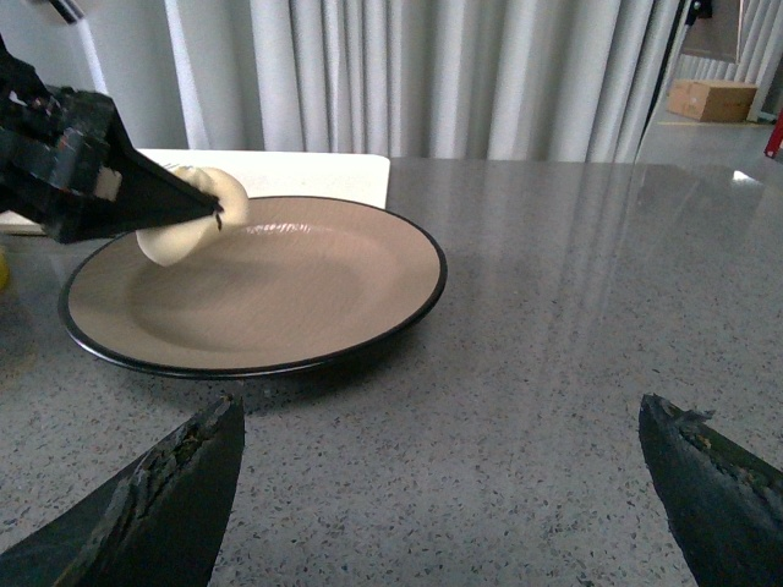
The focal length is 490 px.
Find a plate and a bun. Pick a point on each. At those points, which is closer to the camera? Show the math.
Plate: pixel (283, 300), depth ≈ 32.5 cm
Bun: pixel (200, 224), depth ≈ 28.4 cm
Compare the depths: 28.4 < 32.5
Closer to the camera: bun
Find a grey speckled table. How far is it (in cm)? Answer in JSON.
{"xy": [587, 318], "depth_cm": 34.4}
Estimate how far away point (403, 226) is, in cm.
35.1
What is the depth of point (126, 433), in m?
0.241
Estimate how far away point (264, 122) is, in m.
0.707
